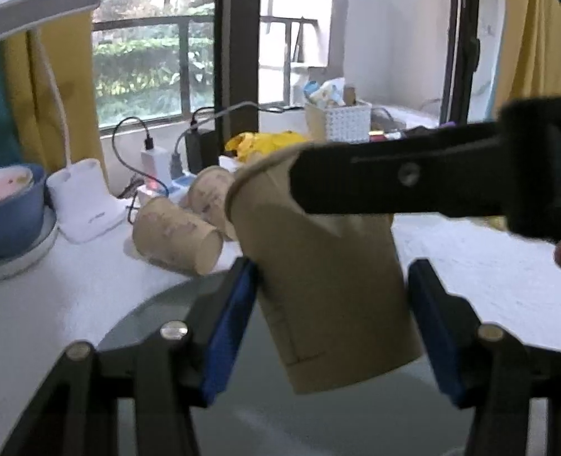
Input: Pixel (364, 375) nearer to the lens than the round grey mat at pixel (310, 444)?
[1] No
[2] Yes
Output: 2
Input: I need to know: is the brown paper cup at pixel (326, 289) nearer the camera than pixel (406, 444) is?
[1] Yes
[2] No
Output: 1
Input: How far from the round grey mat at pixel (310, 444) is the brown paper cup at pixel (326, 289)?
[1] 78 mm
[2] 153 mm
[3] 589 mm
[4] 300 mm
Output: 2
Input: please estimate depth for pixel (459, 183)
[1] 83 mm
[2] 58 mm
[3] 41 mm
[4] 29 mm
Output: 2
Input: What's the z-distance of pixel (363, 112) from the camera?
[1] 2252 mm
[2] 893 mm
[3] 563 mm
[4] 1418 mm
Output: 3
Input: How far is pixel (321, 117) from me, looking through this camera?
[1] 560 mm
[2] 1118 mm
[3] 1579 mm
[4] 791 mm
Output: 1
